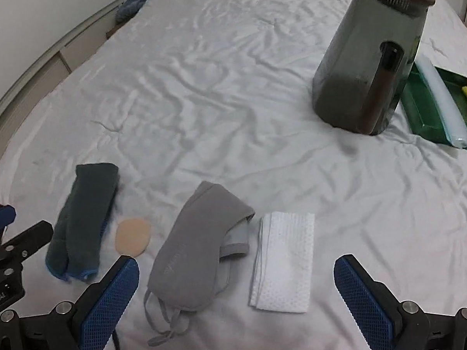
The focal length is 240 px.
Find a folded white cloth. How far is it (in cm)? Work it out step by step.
Position in the image: (285, 260)
Edge pixels: (255, 259), (312, 264)
Size in the image = sqrt((312 - 255)^2 + (264 - 259)^2) = 57 px
True size ≈ 5.4 cm
Distance = focal length * true size / size in the image = 240 * 5.4 / 57 = 22.7 cm
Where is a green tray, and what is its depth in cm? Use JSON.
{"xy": [422, 110], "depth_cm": 28.7}
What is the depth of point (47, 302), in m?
0.213
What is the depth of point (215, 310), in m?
0.200
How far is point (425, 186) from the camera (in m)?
0.229
